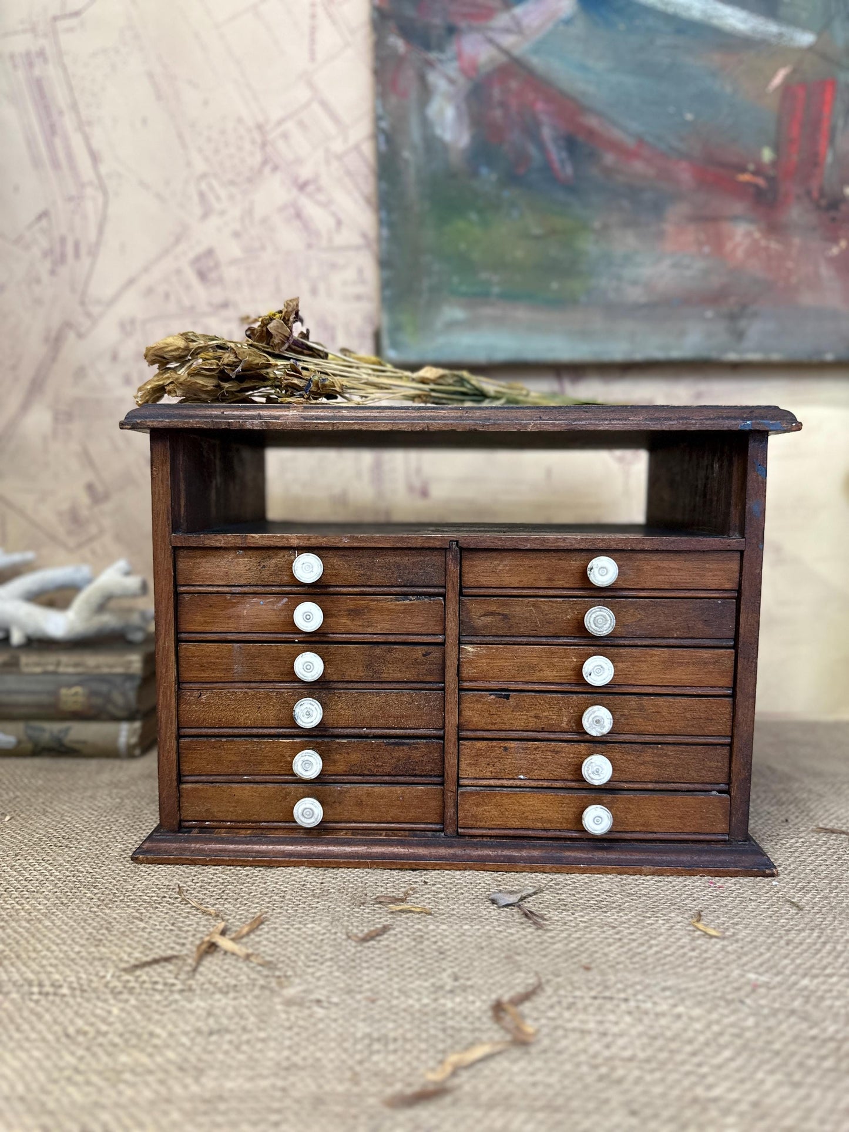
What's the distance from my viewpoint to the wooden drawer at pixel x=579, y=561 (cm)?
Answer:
64.2 cm
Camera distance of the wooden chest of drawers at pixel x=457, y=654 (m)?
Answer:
0.650 m
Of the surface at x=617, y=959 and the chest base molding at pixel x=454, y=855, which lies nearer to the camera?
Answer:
the surface at x=617, y=959
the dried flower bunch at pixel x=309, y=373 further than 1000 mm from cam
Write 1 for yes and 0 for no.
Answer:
0
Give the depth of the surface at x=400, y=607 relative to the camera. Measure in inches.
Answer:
25.6 in
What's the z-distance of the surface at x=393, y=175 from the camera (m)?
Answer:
0.901 m
